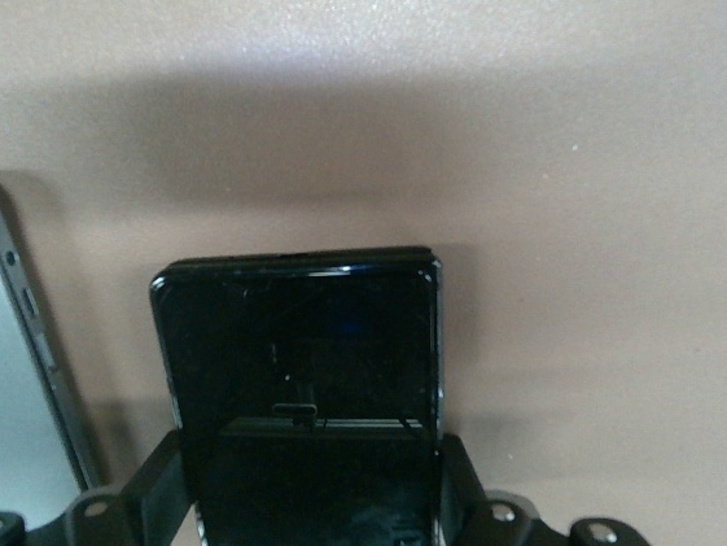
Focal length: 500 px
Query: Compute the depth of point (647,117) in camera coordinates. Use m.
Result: approx. 0.11m
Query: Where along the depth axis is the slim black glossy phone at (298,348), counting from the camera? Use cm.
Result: approx. 13cm
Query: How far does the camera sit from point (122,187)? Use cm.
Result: approx. 12cm
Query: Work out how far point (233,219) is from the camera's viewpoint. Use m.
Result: approx. 0.12m
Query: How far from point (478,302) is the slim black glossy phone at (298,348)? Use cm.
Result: approx. 5cm
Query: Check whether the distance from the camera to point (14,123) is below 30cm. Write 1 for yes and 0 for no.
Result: 1
